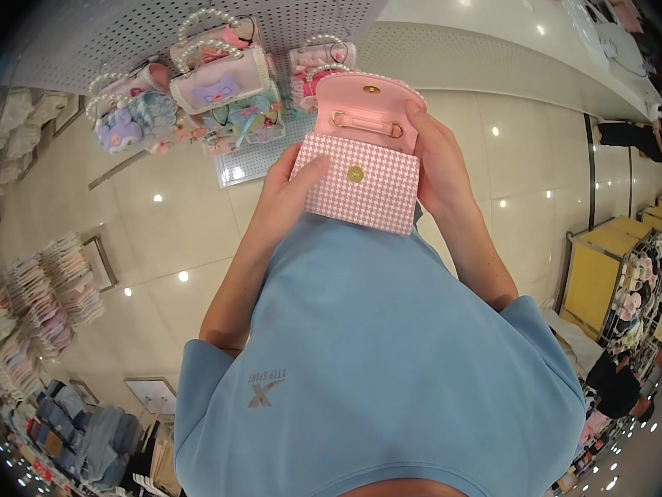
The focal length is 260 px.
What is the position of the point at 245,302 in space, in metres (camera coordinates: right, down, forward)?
(-0.117, 0.073, 0.331)

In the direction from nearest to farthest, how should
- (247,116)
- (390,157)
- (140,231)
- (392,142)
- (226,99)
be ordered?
(390,157), (392,142), (226,99), (247,116), (140,231)

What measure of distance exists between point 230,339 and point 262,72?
1.304ft

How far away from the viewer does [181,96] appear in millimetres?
300

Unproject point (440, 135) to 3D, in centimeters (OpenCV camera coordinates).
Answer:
(10.7, -11.3, 22.1)

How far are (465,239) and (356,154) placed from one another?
0.159 m

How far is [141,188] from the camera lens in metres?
1.265

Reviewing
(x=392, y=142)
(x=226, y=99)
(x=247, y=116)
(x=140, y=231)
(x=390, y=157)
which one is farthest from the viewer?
(x=140, y=231)

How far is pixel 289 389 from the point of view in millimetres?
180

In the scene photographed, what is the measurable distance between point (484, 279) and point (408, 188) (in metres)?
0.167

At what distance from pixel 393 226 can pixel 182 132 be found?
531 millimetres

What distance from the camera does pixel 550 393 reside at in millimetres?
128

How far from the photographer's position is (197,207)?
4.208 feet

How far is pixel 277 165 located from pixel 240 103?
0.318 m

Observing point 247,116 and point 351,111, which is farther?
point 247,116

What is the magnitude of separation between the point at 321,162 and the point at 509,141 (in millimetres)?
1808

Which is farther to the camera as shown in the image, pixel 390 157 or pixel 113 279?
pixel 113 279

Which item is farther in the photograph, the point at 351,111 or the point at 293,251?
the point at 293,251

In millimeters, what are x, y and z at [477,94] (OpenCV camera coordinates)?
(965, -1047, 1289)

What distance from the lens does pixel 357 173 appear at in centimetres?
26.8

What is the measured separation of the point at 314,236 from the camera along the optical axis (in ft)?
1.099

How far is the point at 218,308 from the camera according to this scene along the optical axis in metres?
0.332

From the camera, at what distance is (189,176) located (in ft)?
4.045
